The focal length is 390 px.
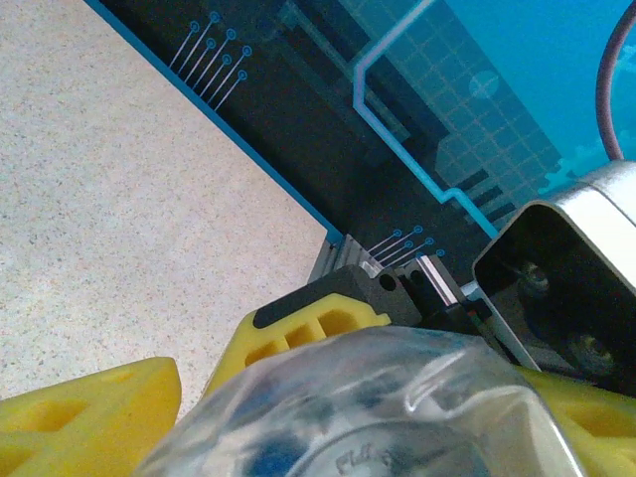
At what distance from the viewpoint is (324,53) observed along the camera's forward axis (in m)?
0.635

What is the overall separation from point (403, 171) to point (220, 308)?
417 mm

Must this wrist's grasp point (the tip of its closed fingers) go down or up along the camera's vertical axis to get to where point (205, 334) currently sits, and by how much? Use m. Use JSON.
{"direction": "down", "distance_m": 0.088}

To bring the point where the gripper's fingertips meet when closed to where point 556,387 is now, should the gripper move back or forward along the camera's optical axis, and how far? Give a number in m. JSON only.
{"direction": "back", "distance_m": 0.019}

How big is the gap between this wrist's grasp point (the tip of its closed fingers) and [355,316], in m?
0.026

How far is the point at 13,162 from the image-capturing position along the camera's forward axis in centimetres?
43.3

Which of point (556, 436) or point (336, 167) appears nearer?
point (556, 436)

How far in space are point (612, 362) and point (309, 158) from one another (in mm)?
703

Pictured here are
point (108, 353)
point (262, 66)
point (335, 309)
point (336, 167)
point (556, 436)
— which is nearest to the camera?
point (556, 436)

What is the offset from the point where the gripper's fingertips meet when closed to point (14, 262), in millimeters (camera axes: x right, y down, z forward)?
(-307, -9, 292)

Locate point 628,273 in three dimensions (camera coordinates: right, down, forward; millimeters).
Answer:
(54, 6, 66)

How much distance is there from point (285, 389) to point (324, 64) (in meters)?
0.661

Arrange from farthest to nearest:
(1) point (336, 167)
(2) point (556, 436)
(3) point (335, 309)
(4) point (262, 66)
(1) point (336, 167)
(4) point (262, 66)
(3) point (335, 309)
(2) point (556, 436)

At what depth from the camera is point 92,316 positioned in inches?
16.15

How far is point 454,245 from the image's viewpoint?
2.587ft

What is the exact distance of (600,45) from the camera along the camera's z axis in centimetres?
53.5

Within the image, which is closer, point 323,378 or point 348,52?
point 323,378

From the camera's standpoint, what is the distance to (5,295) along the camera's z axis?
0.367 meters

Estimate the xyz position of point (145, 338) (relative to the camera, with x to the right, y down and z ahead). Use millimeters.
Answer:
(-195, 114, 436)

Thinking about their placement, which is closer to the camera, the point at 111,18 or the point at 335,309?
the point at 335,309

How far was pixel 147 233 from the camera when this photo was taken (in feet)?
1.659

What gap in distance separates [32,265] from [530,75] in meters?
0.699

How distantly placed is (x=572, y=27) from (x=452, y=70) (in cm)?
16.2

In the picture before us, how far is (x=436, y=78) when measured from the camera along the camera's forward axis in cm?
61.4

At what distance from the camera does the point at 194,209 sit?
581 mm

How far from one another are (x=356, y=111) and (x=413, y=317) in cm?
61.0

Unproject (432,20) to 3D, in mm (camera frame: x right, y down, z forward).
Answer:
(170, -323, 569)
